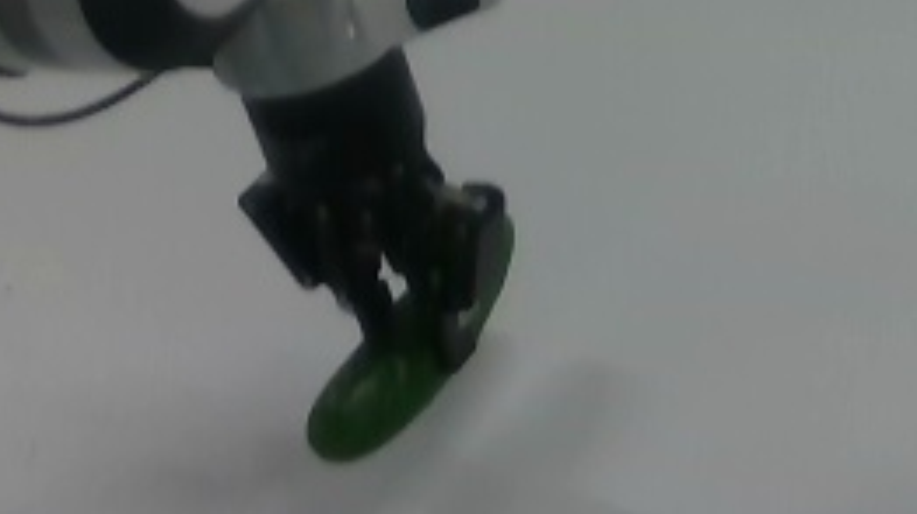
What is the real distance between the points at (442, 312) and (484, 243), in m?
0.047
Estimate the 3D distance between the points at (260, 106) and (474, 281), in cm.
12.7
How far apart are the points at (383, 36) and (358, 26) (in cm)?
1.3
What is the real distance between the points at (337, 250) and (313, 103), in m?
0.099
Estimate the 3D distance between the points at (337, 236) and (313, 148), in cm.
7.2
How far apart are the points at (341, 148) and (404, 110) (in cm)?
3.4
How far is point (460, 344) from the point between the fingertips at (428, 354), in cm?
3.4
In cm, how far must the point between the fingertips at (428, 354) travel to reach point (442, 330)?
4.0
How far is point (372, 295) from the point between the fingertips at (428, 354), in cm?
4.0
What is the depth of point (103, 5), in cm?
78.4
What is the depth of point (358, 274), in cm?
102.3
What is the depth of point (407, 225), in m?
0.970
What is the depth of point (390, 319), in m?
1.040
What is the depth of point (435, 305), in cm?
99.1
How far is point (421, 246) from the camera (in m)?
0.996
